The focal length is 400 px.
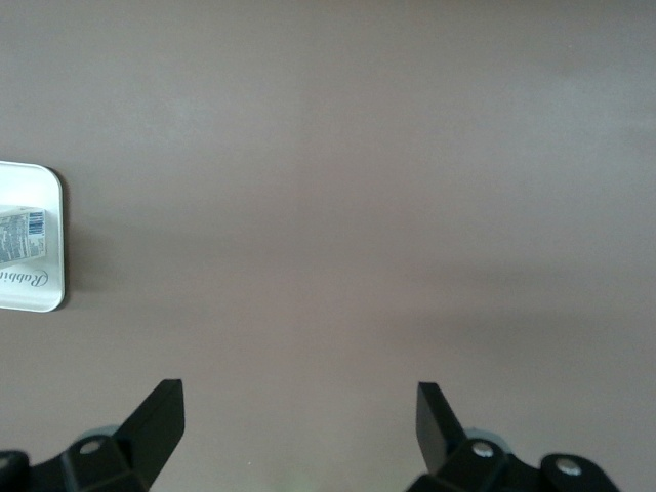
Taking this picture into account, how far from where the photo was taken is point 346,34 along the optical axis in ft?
1.71

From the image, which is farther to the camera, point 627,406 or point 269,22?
point 627,406

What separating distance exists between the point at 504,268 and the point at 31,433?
0.80 meters

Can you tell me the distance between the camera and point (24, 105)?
54.9cm

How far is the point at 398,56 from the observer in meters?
0.53

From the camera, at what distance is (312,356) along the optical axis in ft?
2.00

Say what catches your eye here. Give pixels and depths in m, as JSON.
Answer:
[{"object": "carton", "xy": [22, 237], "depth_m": 0.542}]

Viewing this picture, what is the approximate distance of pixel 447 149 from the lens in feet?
1.79

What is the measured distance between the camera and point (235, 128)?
54.8 centimetres

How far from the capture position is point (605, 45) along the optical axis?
51.6 cm

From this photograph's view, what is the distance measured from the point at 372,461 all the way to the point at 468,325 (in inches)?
10.83

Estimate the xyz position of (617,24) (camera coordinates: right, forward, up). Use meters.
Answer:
(0.372, 0.511, 0.290)

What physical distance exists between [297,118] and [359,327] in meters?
0.32

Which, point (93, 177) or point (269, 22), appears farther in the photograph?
point (93, 177)

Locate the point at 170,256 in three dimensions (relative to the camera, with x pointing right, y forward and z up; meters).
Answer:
(-0.237, 0.585, -0.014)

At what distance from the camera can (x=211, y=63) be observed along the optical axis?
1.748ft

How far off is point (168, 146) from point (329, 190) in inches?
9.23

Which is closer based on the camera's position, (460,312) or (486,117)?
(486,117)
